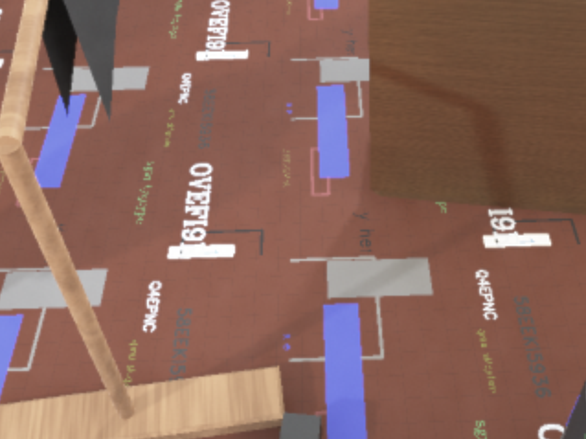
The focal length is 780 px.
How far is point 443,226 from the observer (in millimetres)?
492

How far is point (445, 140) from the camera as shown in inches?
17.32

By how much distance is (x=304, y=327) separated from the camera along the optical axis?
0.450 metres

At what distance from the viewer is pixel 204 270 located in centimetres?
48.0

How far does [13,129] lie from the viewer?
0.264m

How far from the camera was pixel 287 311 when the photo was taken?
458 mm

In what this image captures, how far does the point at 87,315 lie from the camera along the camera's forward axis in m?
0.338

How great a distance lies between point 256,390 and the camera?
1.358 ft

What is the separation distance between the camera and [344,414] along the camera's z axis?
416 mm

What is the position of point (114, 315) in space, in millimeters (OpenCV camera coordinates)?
(-103, 55, 464)
